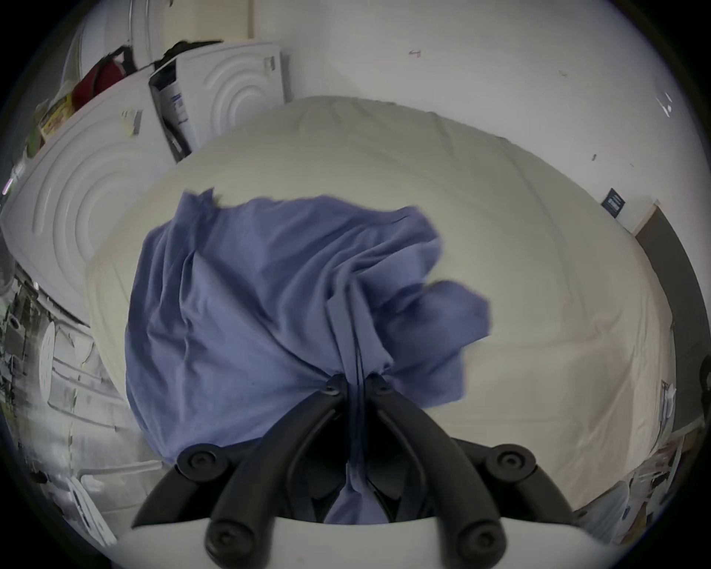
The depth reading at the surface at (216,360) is 15.3 cm.
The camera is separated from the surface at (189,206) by 22.6 cm.
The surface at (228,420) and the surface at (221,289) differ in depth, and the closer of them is the surface at (228,420).
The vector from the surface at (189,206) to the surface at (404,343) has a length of 32.6 cm.
